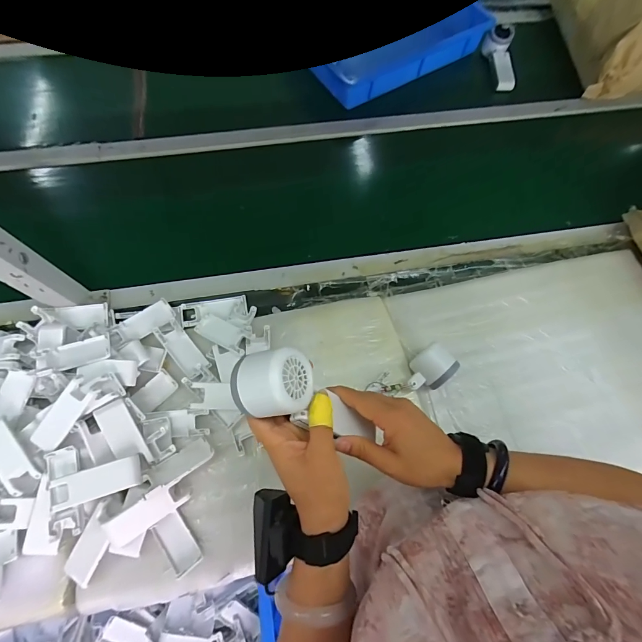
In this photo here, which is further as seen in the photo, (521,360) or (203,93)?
(203,93)

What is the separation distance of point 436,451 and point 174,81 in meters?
0.92

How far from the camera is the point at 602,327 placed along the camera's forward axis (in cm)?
57.1

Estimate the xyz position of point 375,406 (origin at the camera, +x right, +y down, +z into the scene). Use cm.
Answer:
(5.4, 8.3, 33.6)

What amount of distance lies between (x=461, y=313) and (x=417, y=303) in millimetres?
77

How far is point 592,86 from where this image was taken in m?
0.75

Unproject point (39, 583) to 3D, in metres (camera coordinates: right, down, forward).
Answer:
(-0.357, 0.333, 0.436)

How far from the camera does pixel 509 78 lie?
793 mm

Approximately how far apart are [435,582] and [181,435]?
38.8cm

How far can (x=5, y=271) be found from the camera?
0.44m

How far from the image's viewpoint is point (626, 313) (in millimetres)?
581

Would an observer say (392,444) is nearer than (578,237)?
Yes

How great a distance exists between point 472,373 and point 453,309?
112 millimetres

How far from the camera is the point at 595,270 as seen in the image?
1.997ft

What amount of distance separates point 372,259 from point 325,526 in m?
0.46

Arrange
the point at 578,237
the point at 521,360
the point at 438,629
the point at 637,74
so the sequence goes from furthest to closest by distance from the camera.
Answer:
1. the point at 637,74
2. the point at 578,237
3. the point at 521,360
4. the point at 438,629

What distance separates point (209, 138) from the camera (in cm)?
78.7

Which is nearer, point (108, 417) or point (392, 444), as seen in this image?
point (392, 444)

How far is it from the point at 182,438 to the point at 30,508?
0.629 feet

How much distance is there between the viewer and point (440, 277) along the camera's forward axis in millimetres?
618

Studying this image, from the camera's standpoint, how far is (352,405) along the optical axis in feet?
1.13

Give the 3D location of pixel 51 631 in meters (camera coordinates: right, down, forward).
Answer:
(-0.464, 0.534, 0.590)

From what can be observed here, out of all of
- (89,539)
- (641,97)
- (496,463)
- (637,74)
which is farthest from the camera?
(641,97)
